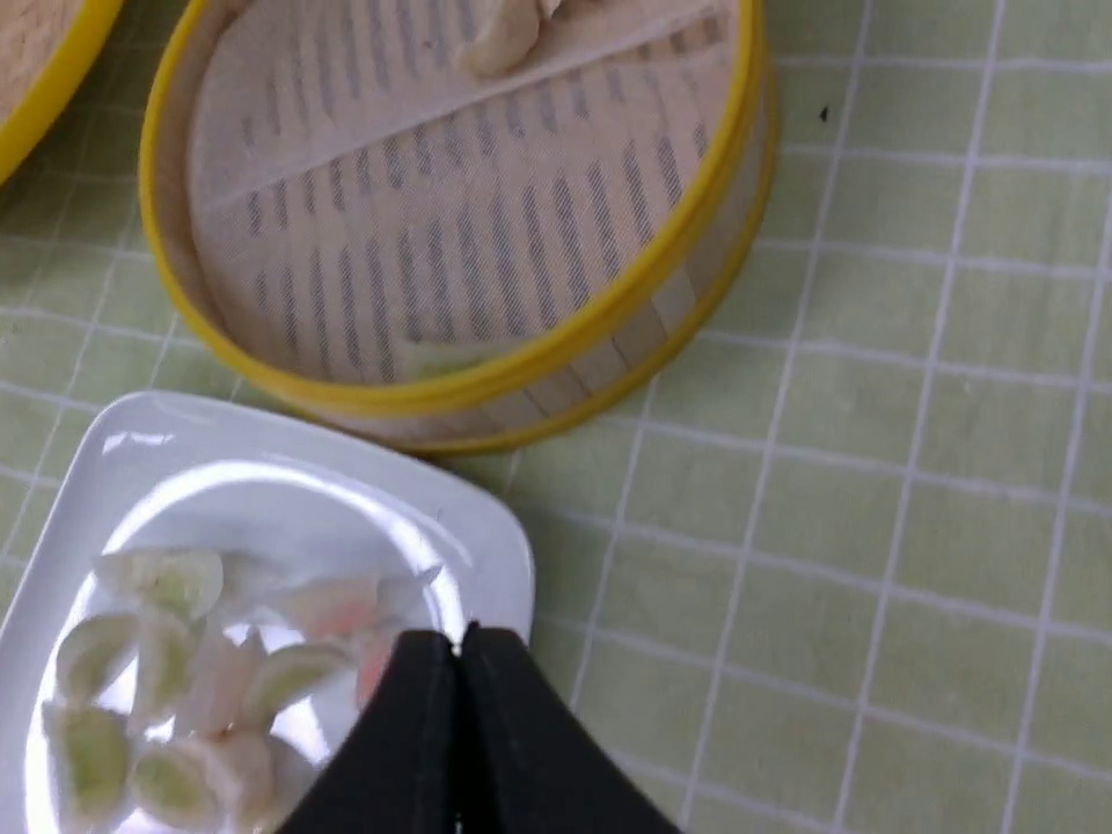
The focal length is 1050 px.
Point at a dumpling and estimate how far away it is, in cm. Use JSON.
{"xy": [81, 728], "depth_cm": 44.0}
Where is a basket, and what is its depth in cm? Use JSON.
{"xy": [452, 320], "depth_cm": 42.6}
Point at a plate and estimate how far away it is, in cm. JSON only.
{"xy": [205, 473], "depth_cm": 47.0}
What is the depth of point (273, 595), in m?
0.44
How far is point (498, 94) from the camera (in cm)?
44.9
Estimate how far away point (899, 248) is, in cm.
39.5
